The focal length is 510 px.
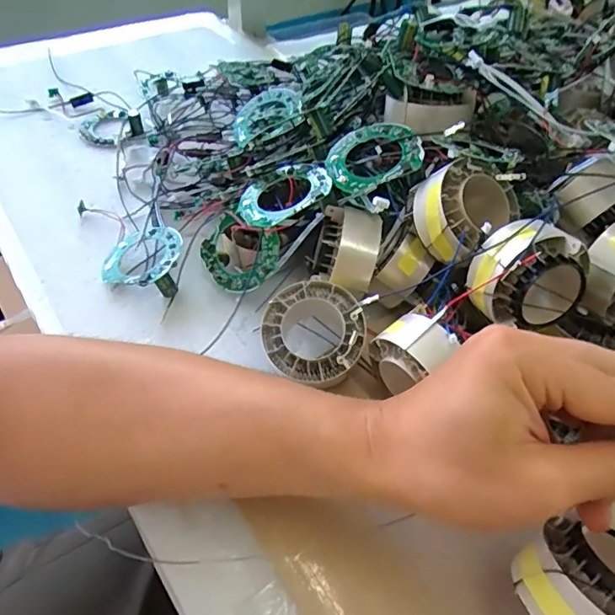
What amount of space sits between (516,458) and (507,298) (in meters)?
0.129

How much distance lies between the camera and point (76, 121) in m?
0.523

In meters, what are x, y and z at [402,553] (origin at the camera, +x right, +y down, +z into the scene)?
(0.052, 0.136, 0.280)

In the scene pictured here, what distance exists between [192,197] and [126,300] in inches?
4.59

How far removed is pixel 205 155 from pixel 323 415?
329 millimetres

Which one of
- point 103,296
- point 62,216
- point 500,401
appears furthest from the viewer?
point 62,216

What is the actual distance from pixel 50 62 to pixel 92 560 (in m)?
0.534

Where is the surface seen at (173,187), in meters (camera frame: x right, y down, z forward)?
(-0.118, -0.105, 0.446)

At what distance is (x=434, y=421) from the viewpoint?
0.204 meters

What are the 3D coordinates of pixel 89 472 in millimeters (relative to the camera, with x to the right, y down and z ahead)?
(-103, 78, 241)

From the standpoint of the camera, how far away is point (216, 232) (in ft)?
1.275

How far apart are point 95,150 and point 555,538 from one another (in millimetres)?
498

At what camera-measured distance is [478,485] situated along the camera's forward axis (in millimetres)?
195

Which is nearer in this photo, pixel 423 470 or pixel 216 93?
pixel 423 470

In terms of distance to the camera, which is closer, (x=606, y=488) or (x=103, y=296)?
(x=606, y=488)

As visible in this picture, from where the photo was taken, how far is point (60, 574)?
410 millimetres

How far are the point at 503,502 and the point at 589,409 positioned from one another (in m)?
0.049

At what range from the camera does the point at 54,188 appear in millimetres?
456

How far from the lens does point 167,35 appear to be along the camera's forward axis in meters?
0.677

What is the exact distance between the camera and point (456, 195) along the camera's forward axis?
313 millimetres

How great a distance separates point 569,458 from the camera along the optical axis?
19.4 cm

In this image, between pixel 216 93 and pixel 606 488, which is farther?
pixel 216 93

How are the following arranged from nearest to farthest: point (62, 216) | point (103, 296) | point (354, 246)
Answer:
point (354, 246) → point (103, 296) → point (62, 216)
